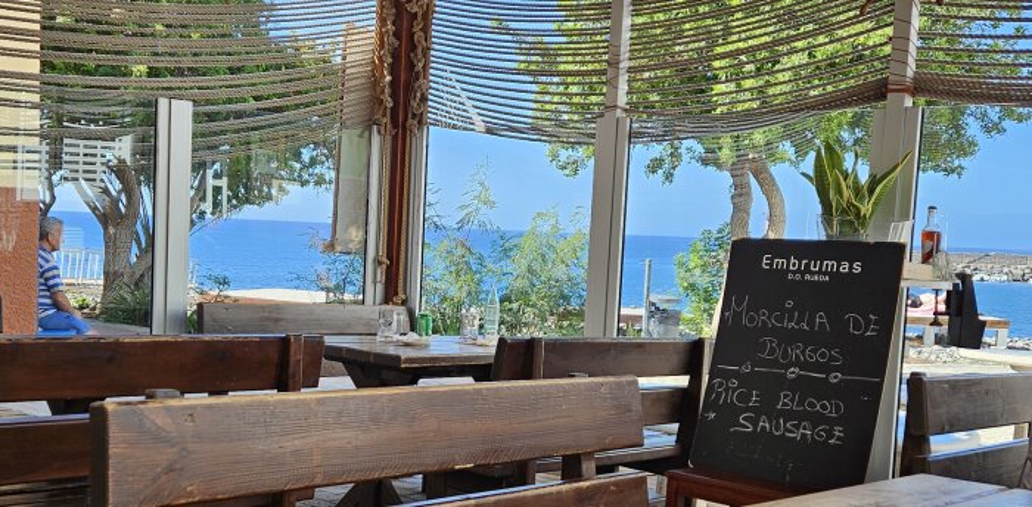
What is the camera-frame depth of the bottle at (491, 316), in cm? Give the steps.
Edges: (493, 286), (490, 339)
True size across the line of sight: about 23.0 cm
Apparent size = sqrt((493 - 490)^2 + (339 - 286)^2) = 53 px
Focal length: about 1130 px
Distance from the camera = focal length * true size / apparent size = 1130 * 23.0 / 53 = 490.4 cm
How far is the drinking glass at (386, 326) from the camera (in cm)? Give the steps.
Edges: (390, 308), (386, 341)
True size across the line of sight: about 13.9 cm
Apparent size = sqrt((390 - 386)^2 + (341 - 308)^2) = 33 px
Distance from the camera = focal length * true size / apparent size = 1130 * 13.9 / 33 = 476.0 cm
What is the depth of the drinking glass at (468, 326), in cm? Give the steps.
Edges: (470, 307), (469, 341)
True size across the line of sight: about 14.8 cm
Apparent size = sqrt((470 - 469)^2 + (341 - 307)^2) = 34 px
Distance from the camera = focal length * true size / apparent size = 1130 * 14.8 / 34 = 491.9 cm
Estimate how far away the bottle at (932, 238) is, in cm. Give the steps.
Edges: (930, 205), (930, 264)
True size across the line of sight: about 19.5 cm
Apparent size = 264 - 205 = 59 px
Distance from the camera = focal length * true size / apparent size = 1130 * 19.5 / 59 = 373.5 cm
